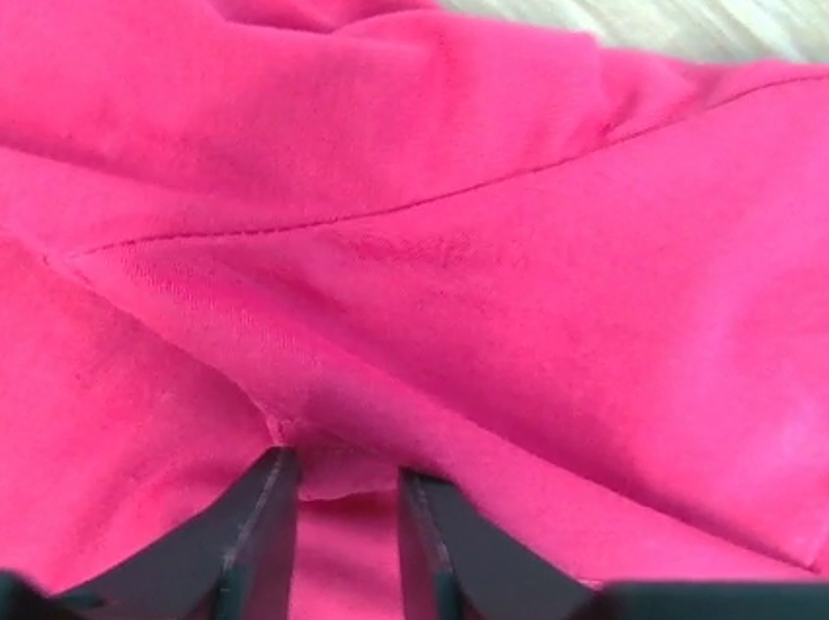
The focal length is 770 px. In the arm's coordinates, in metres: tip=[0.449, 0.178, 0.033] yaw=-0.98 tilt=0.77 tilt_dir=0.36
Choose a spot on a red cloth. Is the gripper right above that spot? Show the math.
Red cloth: pixel (116, 203)
Going straight down, the gripper lands at: (341, 471)
Error right in the picture ≈ -0.040 m
Error up in the picture ≈ 0.050 m
Picture right, in the arm's axes = (cos(yaw), sin(yaw)) = (cos(-0.98), sin(-0.98)) = (0.557, -0.830)
Picture up, in the arm's axes = (-sin(yaw), cos(yaw)) = (0.830, 0.557)
Move = error right · picture right + error up · picture up = -0.040 · (0.557, -0.830) + 0.050 · (0.830, 0.557) = (0.019, 0.061) m
New position = tip + move = (0.449, 0.178) + (0.019, 0.061) = (0.468, 0.239) m
Distance to move = √(0.019² + 0.061²) = 0.064 m
Lined up (within 0.02 m)? 0.064 ≥ 0.02, so no
